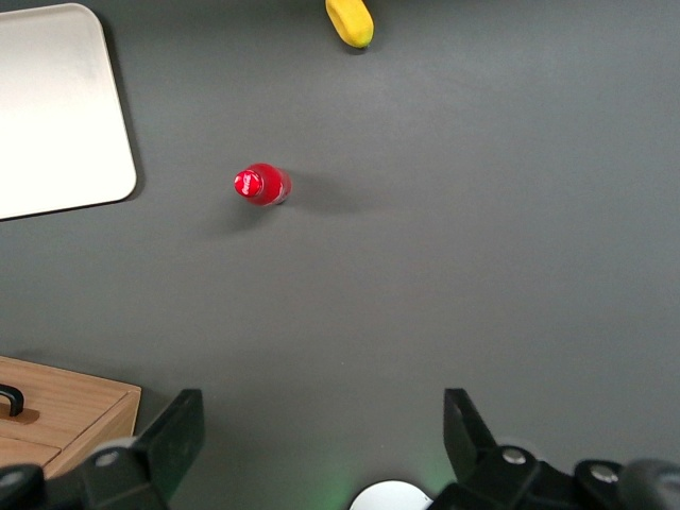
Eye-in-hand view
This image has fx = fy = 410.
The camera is 628 millimeters above the work surface.
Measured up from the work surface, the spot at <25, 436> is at 155 millimeters.
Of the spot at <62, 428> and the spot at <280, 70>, the spot at <280, 70> is lower.
